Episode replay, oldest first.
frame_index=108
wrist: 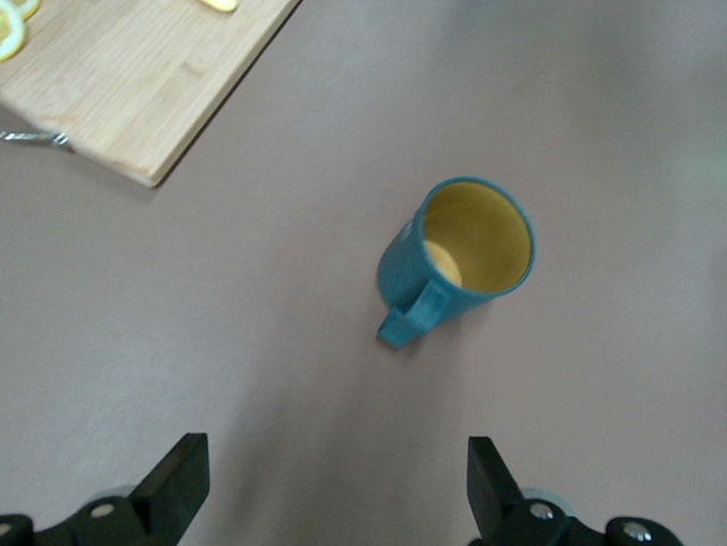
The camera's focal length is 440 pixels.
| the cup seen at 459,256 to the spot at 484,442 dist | 22.3cm. |
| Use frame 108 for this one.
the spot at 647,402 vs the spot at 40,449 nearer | The spot at 40,449. |
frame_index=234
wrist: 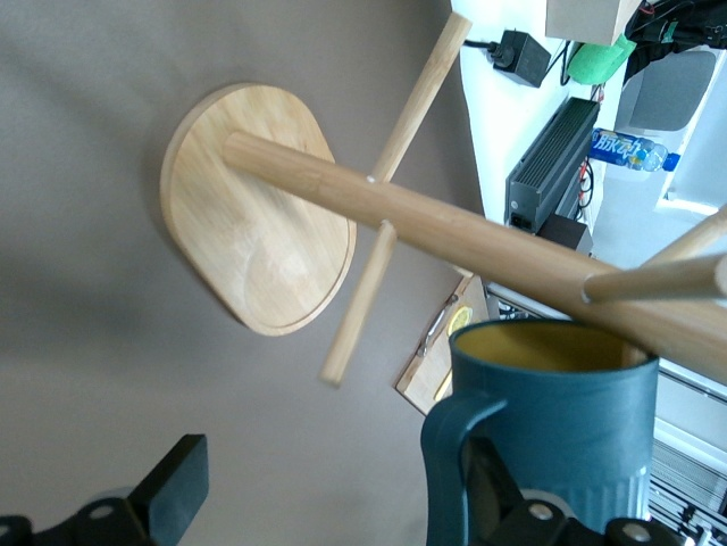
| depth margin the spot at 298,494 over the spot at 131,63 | 35.0cm. |
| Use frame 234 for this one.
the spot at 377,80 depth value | 36.4cm. |
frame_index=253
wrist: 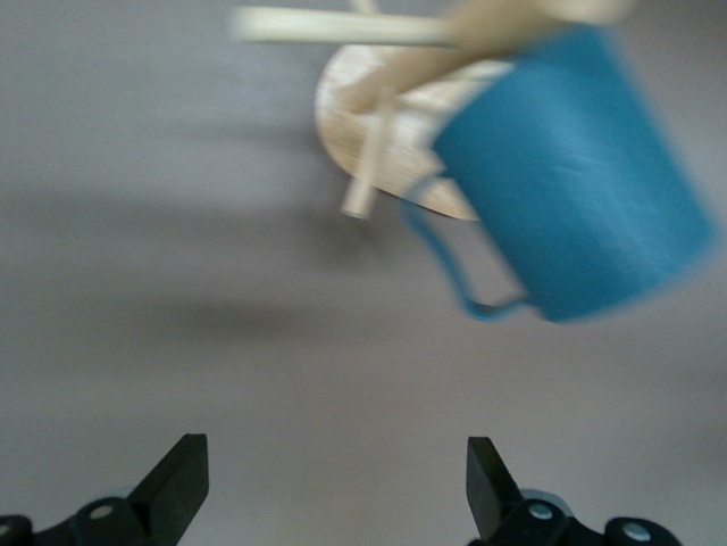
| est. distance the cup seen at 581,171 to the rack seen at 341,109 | 26.0cm. |
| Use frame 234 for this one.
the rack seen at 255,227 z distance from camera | 31.4cm. |
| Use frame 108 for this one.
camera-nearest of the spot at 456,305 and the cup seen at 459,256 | The spot at 456,305. |
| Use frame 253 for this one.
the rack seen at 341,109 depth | 37.0cm. |
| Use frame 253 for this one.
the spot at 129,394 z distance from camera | 39.6cm. |
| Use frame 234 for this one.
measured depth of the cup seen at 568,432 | 14.5cm. |
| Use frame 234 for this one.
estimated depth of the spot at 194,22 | 22.9cm. |
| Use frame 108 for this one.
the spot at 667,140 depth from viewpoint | 51.4cm. |
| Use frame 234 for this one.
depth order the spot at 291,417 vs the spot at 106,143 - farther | The spot at 291,417. |
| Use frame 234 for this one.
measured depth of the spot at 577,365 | 18.1cm. |
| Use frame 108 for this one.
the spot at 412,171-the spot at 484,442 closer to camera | The spot at 484,442. |
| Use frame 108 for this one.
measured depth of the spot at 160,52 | 33.7cm. |
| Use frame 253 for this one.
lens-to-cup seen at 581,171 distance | 15.2cm. |
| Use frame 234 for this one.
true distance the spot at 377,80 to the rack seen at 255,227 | 16.3cm. |
